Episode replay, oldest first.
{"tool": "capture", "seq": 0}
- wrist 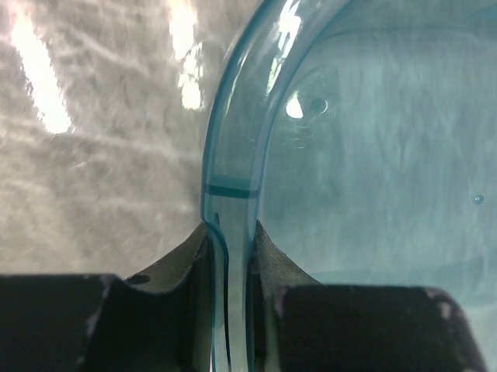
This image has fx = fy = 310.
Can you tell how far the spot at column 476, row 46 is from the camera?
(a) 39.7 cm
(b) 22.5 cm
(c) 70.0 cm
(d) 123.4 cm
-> b
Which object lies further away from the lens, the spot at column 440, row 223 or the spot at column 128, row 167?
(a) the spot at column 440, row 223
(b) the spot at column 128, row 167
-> a
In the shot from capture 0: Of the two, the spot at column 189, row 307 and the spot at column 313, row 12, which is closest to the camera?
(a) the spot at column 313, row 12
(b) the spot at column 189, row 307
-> b
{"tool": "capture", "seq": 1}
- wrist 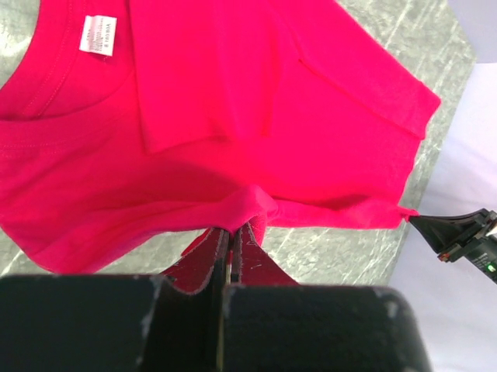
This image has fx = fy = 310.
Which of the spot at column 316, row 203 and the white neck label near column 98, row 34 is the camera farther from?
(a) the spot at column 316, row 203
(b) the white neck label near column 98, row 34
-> a
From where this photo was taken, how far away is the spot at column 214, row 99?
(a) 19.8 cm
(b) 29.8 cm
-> b
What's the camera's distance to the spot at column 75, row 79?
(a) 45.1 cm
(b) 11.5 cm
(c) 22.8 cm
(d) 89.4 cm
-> c
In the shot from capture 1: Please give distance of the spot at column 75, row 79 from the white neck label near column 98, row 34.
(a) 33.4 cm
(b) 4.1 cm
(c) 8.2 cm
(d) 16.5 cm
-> b
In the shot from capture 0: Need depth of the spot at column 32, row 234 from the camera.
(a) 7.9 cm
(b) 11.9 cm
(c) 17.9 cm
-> c
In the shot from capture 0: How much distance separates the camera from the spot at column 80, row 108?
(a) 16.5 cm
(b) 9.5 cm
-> a
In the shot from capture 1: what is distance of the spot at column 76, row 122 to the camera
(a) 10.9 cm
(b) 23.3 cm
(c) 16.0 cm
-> b
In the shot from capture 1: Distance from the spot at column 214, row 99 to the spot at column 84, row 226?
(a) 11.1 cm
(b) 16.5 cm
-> b
